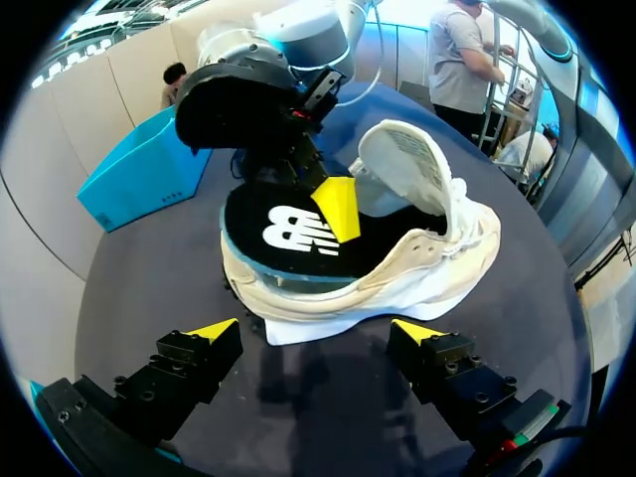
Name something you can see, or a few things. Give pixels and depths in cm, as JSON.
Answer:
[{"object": "shoe", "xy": [417, 269], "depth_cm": 11.9}, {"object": "insole", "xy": [289, 238], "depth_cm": 10.6}]

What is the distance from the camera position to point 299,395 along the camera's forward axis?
15.3 cm

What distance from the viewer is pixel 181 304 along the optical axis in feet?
0.703

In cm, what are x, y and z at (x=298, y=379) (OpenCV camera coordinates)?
(-1.6, 12.3, 16.2)

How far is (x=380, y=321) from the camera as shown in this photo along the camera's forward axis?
18.7 cm

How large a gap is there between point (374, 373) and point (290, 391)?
7.7 centimetres

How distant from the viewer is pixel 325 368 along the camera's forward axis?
166 mm

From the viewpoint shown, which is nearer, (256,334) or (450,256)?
(450,256)

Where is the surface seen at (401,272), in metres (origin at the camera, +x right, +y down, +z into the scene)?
(0.050, 0.017, 0.115)

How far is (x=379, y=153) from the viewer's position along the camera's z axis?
0.123 meters

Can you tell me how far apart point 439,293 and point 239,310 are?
19.5 cm

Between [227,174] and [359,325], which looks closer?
[359,325]

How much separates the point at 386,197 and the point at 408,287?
0.237 feet

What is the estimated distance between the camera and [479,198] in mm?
268

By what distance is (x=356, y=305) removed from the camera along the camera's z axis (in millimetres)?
124

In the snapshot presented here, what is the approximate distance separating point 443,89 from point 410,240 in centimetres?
101.7

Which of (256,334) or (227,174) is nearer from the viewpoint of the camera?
(256,334)

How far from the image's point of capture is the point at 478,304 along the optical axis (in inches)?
6.96
